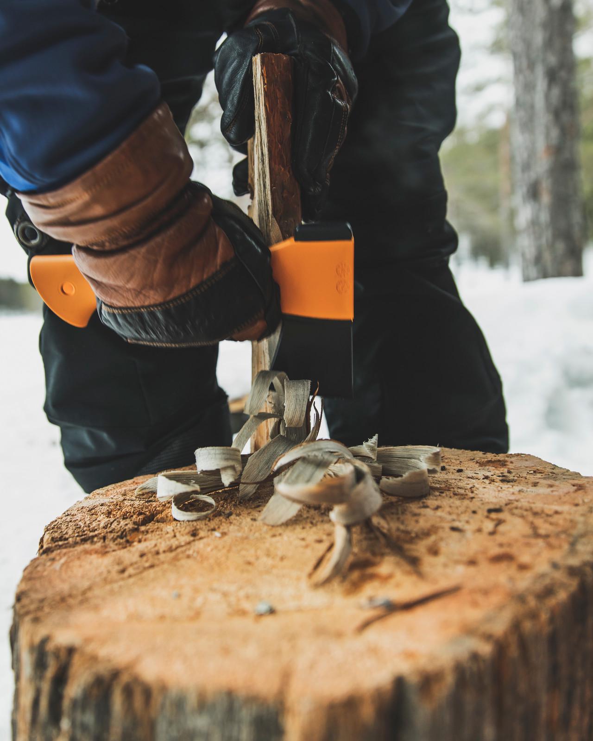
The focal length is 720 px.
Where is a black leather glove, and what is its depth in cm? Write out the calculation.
Location: (311, 89)
Edge pixels: (278, 3), (312, 219)
Apparent size = √((312 - 278)² + (219 - 3)²) = 219 px
Real size ≈ 19.0 cm
Depth = focal length × real size / apparent size = 720 × 19.0 / 219 = 62.5 cm
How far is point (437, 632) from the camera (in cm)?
35.1
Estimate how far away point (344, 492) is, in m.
0.43
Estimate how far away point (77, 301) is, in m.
0.65
